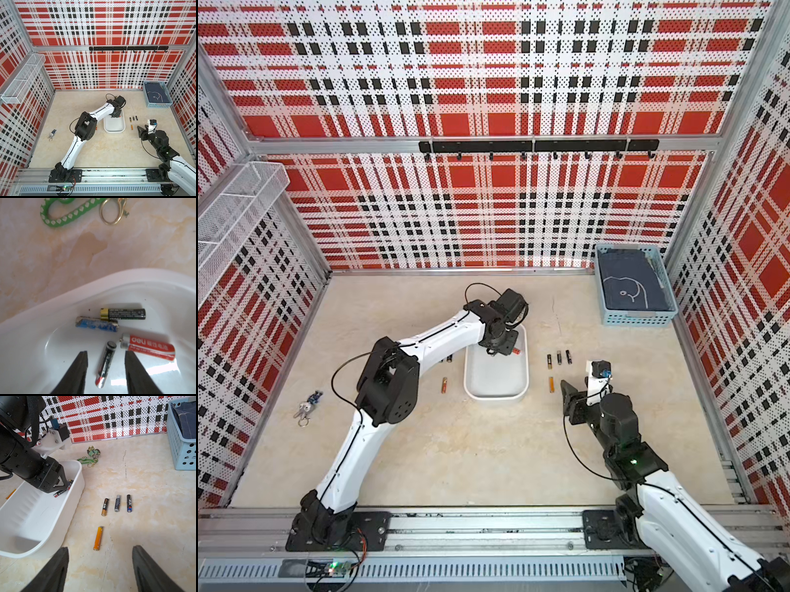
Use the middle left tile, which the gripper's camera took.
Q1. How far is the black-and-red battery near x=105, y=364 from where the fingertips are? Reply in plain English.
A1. 1.0in from the fingertips.

